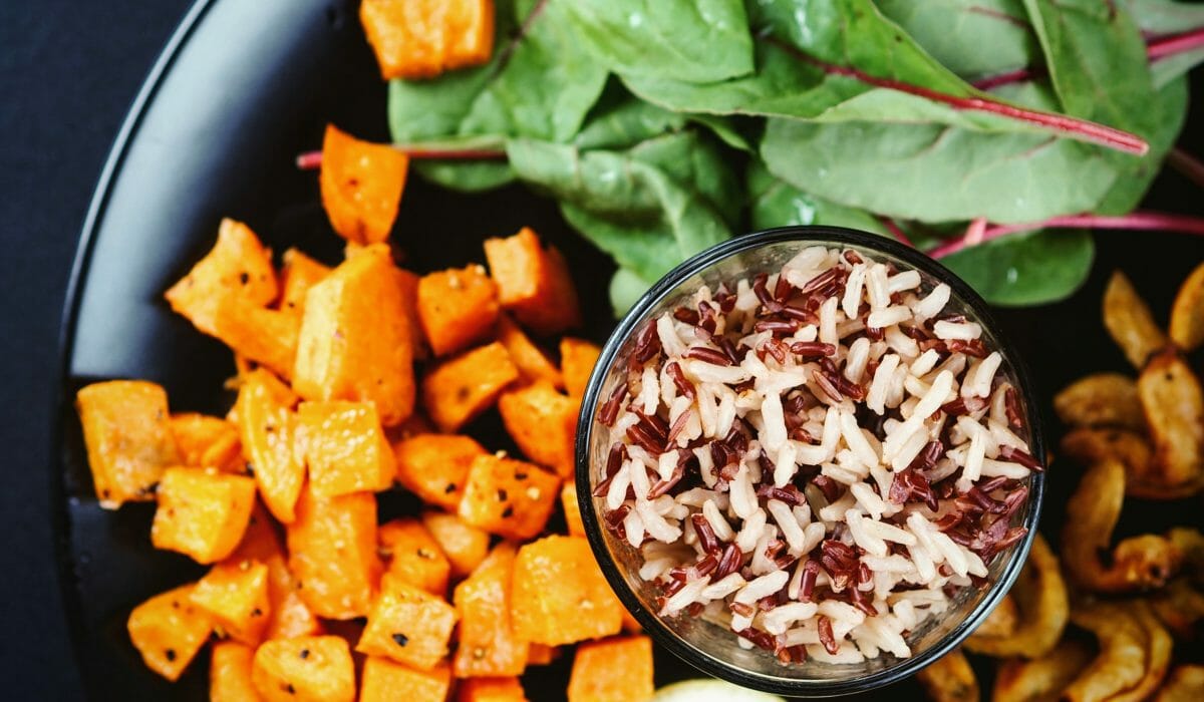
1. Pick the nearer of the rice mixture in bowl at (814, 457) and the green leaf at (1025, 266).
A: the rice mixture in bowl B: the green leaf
A
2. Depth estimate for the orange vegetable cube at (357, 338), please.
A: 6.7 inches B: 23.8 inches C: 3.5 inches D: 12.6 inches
D
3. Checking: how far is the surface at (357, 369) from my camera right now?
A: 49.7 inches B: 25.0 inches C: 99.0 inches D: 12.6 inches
D
